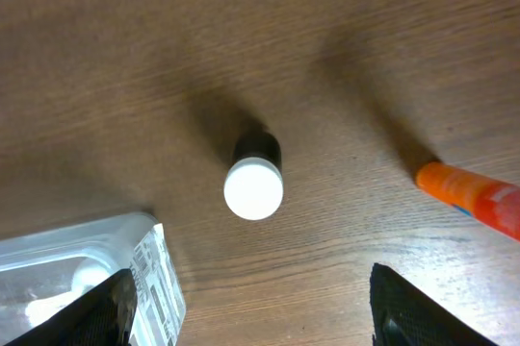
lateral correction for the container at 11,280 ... left
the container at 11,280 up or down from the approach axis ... down
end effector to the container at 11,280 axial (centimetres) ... 16.1
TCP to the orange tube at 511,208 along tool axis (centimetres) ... 7.1
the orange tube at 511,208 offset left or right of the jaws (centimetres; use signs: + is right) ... 14.4
